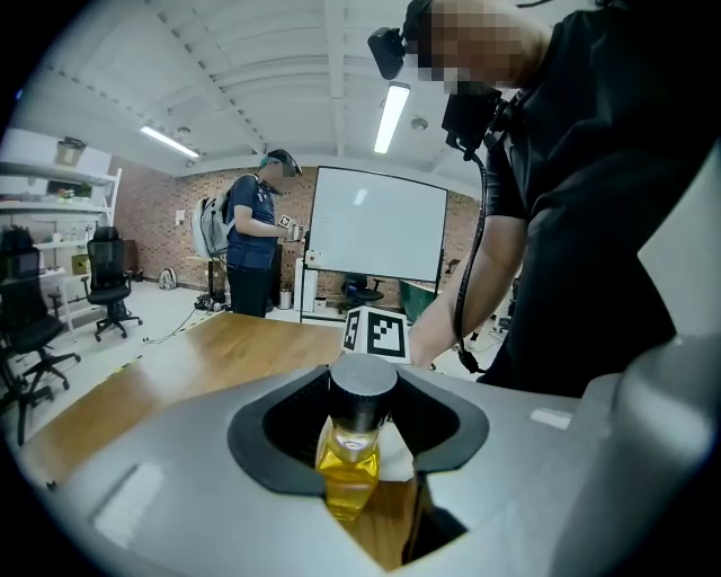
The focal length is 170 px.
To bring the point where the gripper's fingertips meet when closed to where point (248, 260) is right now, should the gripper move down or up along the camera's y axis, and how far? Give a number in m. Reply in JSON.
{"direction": "up", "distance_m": 0.189}

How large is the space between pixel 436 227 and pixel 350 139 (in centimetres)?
235.0

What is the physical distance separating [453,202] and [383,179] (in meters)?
2.52

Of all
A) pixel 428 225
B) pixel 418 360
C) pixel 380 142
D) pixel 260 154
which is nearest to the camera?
pixel 418 360

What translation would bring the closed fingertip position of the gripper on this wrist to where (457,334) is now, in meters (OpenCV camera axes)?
(0.145, 0.023, 0.129)

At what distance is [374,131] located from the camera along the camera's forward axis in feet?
6.86

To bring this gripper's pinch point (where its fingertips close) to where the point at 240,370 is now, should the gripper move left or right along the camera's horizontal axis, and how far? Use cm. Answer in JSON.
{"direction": "left", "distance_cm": 25.9}

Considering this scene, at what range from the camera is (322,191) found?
3.990ft

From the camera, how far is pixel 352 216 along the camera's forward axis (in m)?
1.27

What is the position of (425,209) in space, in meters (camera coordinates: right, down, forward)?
(0.541, -0.633, 1.295)

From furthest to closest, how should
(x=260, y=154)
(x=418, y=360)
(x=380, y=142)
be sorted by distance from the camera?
(x=260, y=154), (x=380, y=142), (x=418, y=360)

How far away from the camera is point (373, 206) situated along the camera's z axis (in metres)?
1.27

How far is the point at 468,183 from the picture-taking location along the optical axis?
9.662 ft

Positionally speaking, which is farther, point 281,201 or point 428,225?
point 281,201

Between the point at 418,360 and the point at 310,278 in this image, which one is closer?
the point at 418,360

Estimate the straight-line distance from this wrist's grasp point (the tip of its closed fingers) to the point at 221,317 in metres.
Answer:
0.63

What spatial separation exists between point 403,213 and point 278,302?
2.41m

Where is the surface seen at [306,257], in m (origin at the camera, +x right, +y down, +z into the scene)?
(-0.415, -0.216, 1.288)

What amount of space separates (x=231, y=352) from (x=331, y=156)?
11.409 feet

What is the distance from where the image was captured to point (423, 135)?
200.9 centimetres

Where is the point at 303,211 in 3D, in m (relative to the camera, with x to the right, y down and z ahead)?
(-1.004, -1.314, 2.807)

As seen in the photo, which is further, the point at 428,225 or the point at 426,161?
the point at 426,161

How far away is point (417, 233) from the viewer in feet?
4.35

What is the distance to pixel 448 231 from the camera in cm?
300.4

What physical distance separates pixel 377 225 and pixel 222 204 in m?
1.09

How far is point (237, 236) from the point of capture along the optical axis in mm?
813

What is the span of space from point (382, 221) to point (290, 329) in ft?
3.58
